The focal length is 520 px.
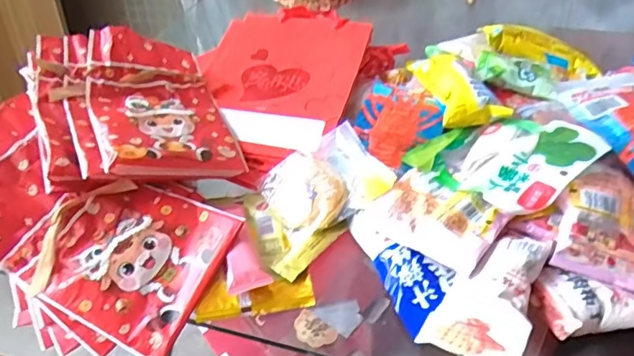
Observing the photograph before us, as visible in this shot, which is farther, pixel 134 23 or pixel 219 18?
pixel 134 23

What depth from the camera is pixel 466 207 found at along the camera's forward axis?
46.8cm

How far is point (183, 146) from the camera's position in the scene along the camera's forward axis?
531 millimetres

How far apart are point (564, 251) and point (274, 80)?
397mm

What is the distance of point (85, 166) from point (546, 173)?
425 millimetres

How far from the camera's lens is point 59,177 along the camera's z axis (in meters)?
0.490

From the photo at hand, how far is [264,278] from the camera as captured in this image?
45.7 centimetres

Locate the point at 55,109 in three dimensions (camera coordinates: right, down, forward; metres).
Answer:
(-0.278, -0.073, 0.548)

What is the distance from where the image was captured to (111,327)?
44.2 centimetres

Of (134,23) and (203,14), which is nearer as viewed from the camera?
(203,14)

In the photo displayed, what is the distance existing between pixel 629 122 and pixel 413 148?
0.653ft

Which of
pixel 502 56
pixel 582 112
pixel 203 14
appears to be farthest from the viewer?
pixel 203 14

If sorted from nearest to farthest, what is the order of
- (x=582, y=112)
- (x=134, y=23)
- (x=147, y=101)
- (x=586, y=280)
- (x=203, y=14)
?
(x=586, y=280) < (x=582, y=112) < (x=147, y=101) < (x=203, y=14) < (x=134, y=23)

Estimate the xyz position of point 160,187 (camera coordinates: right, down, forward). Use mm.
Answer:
(-161, 10, 530)

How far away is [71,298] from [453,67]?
1.496 feet

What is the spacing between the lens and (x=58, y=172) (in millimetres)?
488

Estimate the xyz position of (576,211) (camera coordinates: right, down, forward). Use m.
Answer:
(0.214, 0.027, 0.424)

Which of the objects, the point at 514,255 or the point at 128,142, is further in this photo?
the point at 128,142

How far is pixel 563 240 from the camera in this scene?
0.418 m

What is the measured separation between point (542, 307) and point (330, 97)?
1.101 feet

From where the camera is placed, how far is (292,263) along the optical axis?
0.483m

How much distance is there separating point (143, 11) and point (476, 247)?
3.705ft

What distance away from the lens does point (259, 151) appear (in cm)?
57.9
